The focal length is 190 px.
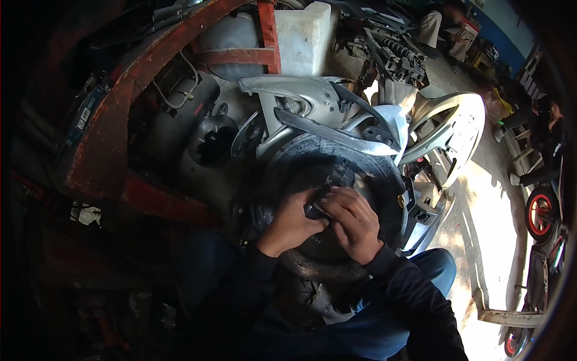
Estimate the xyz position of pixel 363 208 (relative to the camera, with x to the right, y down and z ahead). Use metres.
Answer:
(0.104, 0.032, 0.256)

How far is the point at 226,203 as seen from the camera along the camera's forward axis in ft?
2.444

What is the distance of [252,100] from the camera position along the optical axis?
923 mm

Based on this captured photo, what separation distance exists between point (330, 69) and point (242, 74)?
1.785 ft

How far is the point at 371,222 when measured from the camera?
0.827 ft

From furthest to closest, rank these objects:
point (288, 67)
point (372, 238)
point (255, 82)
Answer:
1. point (288, 67)
2. point (255, 82)
3. point (372, 238)

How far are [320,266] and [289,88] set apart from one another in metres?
0.636

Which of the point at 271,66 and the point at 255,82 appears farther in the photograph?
the point at 271,66

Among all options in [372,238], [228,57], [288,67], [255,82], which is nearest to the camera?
[372,238]

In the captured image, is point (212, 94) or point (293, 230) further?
point (212, 94)

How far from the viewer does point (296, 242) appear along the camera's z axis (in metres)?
0.275

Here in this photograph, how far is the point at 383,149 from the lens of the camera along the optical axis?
20.13 inches

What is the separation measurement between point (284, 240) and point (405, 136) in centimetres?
63.5

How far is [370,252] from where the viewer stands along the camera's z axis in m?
0.270

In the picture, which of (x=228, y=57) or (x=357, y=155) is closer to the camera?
(x=357, y=155)

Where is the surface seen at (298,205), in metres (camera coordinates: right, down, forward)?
(0.011, 0.030, 0.291)

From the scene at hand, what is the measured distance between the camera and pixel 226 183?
766 millimetres

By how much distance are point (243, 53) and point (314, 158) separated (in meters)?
0.597

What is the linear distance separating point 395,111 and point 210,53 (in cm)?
89.3

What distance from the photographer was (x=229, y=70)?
0.855 m

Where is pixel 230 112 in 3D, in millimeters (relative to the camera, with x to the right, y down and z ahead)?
(-328, -392, 891)

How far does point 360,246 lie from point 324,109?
58.9 cm

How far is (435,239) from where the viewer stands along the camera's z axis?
69.4cm
